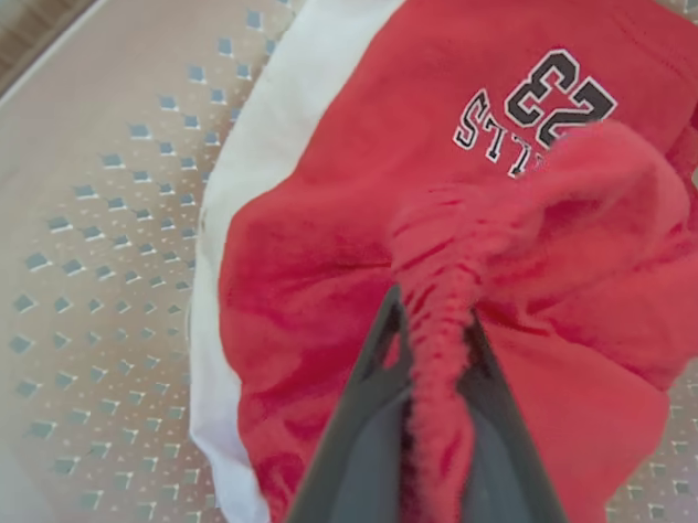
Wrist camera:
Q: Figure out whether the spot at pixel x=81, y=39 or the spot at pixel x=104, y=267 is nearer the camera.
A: the spot at pixel x=81, y=39
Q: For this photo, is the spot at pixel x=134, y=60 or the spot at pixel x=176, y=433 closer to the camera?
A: the spot at pixel x=134, y=60
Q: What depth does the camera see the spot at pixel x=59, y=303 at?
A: 178 millimeters
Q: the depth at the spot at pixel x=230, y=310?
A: 177 millimeters
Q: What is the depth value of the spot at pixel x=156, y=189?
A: 190 millimeters
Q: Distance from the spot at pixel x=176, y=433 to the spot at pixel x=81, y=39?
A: 147 millimeters
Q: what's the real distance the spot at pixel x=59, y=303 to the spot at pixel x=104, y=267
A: 19 millimeters
